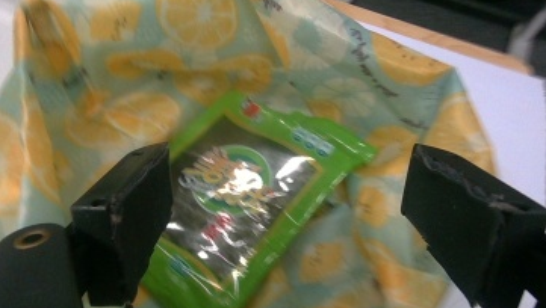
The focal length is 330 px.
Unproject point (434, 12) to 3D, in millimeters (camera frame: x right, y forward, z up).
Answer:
(750, 1553, 659)

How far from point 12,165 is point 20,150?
11 millimetres

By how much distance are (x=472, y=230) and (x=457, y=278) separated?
1.4 centimetres

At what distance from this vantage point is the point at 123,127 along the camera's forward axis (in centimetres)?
19.6

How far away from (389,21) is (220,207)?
0.34 m

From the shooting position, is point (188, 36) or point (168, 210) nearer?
point (168, 210)

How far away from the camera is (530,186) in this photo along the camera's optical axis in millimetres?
260

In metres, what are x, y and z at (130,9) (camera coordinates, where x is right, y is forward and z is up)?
(-0.073, 0.164, 0.075)

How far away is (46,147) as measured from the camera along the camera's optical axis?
12.7 centimetres

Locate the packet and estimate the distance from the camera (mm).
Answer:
[253, 195], 200 mm

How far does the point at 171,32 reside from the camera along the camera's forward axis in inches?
7.07

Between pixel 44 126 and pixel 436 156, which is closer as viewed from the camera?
pixel 436 156

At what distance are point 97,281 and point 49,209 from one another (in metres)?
0.07

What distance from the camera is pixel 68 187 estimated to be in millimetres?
169

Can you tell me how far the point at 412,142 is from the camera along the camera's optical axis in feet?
0.67

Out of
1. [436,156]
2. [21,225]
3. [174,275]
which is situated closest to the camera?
[436,156]

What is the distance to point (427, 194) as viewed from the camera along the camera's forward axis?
0.289ft

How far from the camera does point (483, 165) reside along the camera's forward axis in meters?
0.17
